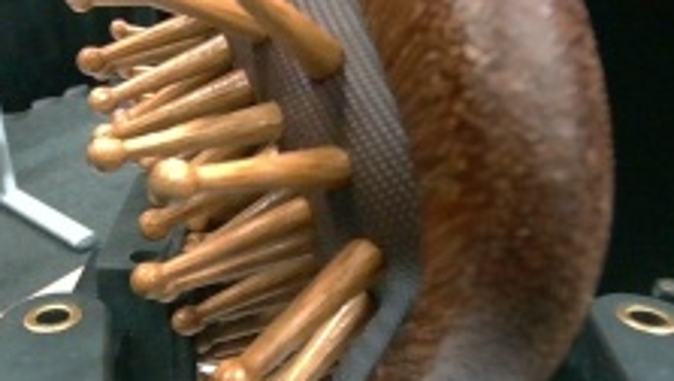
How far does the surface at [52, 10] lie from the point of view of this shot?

2.15 m

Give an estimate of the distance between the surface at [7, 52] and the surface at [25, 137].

0.28 m

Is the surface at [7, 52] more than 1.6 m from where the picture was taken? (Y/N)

Y

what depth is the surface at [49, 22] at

2.17 m

